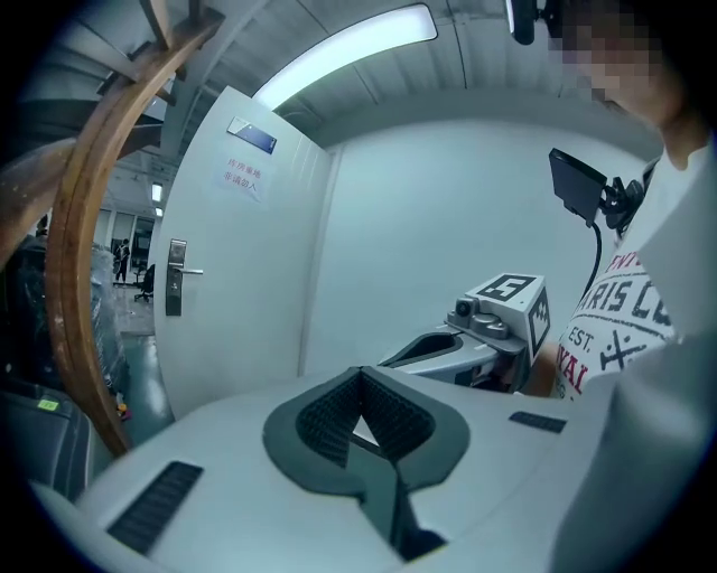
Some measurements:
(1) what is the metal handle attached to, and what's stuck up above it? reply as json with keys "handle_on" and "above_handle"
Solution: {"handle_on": "white door", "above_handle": "paper sign with red writing and a blue plaque"}
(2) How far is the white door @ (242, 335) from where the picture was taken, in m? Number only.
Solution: 0.837
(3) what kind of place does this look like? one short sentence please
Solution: it looks like an indoor workspace with white walls and a long ceiling light.
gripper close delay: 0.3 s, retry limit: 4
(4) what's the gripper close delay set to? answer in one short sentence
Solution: the gripper close delay is 0.3 s.
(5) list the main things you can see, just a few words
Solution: door, wooden frame, grippers, black-and-white markers, small screen, person, ceiling light
